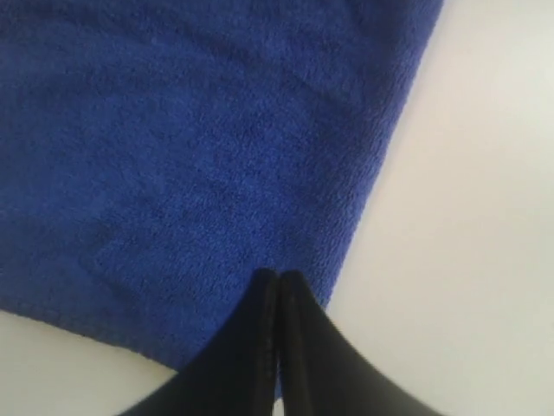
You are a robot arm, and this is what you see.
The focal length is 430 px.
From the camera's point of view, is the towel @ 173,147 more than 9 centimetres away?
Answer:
Yes
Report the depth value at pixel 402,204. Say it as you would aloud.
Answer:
Sixteen centimetres
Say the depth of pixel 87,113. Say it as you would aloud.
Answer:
Sixteen centimetres
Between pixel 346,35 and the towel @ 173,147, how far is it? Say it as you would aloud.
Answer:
Eight centimetres
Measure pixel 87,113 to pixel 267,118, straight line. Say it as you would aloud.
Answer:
Seven centimetres
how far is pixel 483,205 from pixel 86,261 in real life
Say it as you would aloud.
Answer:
Fifteen centimetres
